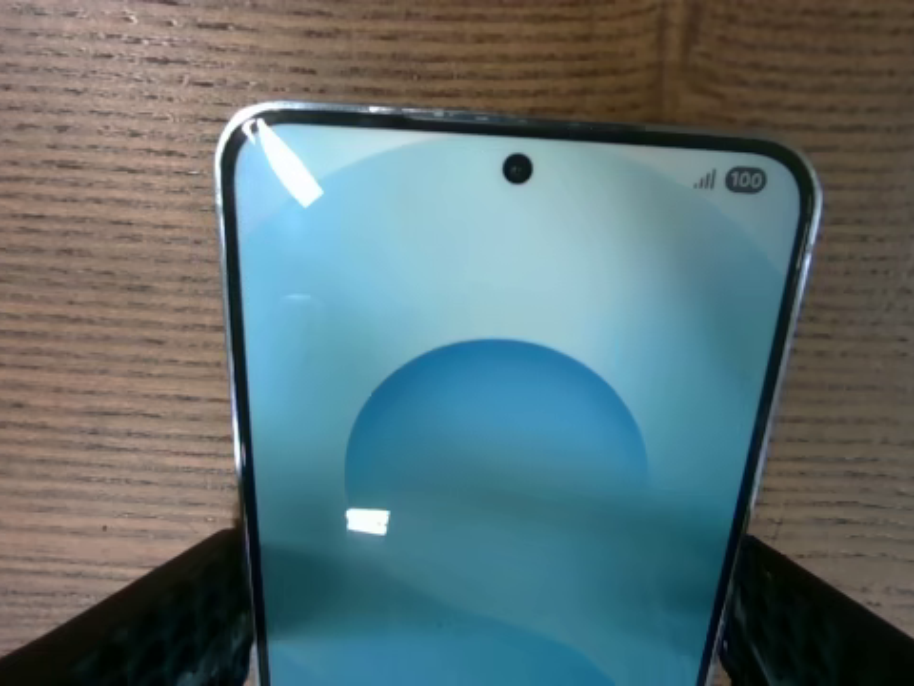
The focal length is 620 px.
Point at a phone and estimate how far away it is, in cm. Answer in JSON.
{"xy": [513, 279], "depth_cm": 7.2}
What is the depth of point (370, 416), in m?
0.078
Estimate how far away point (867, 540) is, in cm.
9.5
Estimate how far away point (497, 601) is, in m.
0.086
